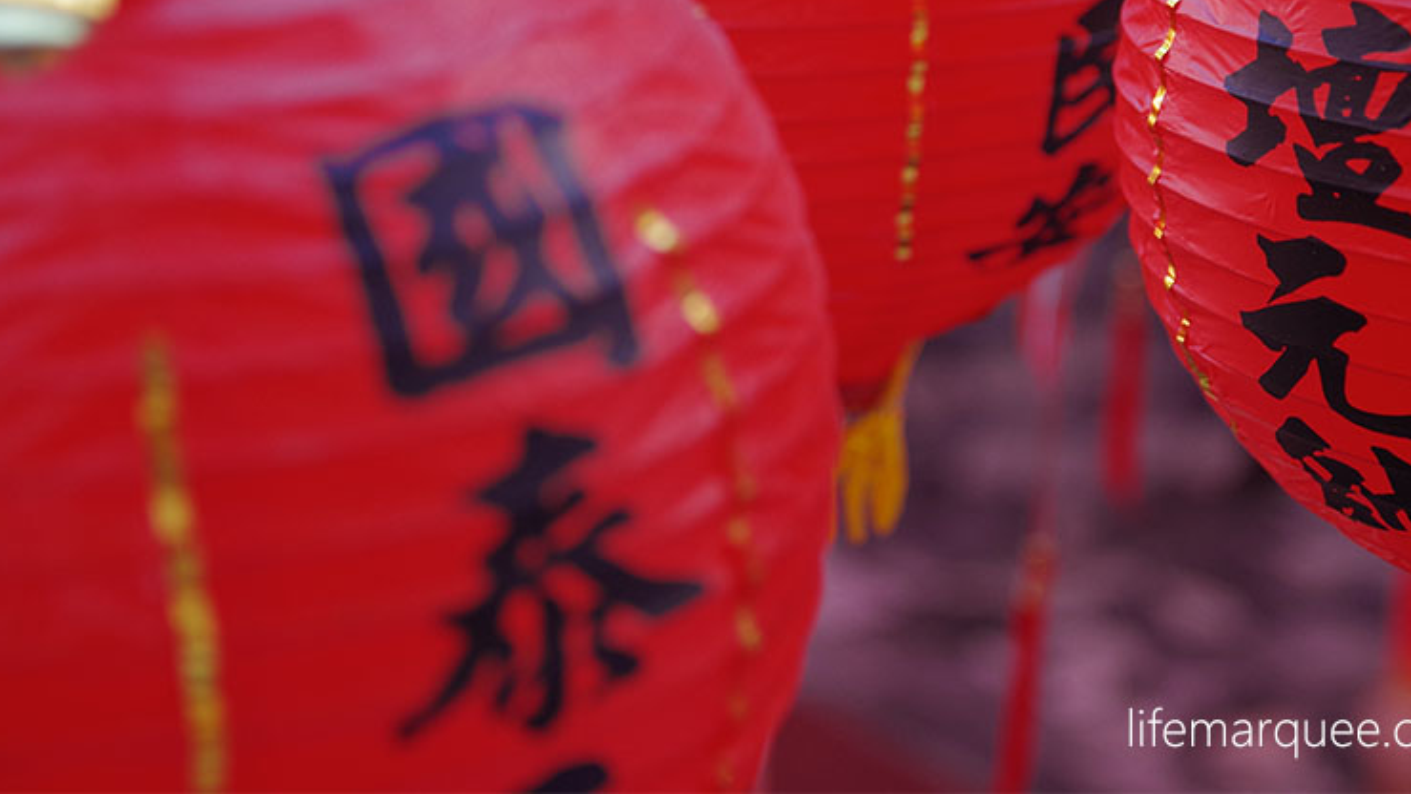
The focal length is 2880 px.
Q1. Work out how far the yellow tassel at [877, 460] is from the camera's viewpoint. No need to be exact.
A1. 123 centimetres.

